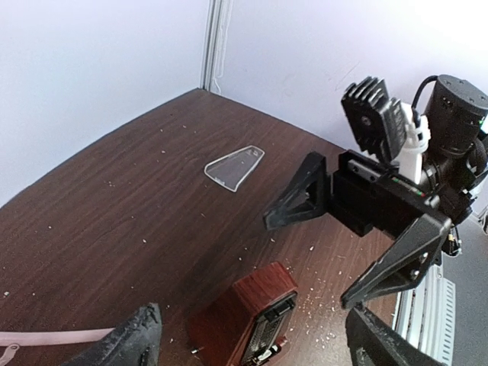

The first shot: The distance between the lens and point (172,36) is 57 centimeters.
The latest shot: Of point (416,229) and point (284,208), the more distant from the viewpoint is point (284,208).
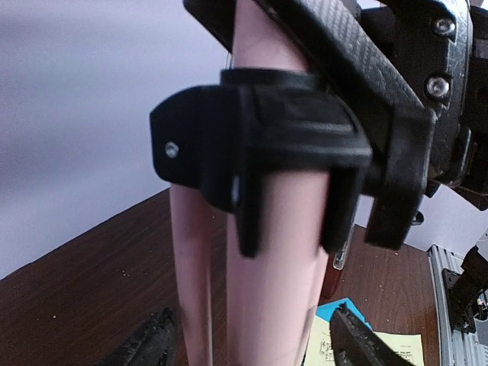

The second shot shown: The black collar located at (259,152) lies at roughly 4 centimeters from the camera.
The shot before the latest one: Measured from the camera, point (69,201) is 39 centimeters away.
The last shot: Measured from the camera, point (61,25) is 26 centimeters away.
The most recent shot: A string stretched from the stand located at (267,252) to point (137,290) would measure 38 centimeters.
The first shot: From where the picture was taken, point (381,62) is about 54 centimeters away.
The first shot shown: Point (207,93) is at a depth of 76 centimeters.
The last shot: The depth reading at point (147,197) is 59 centimeters.
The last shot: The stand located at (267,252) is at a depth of 5 centimeters.
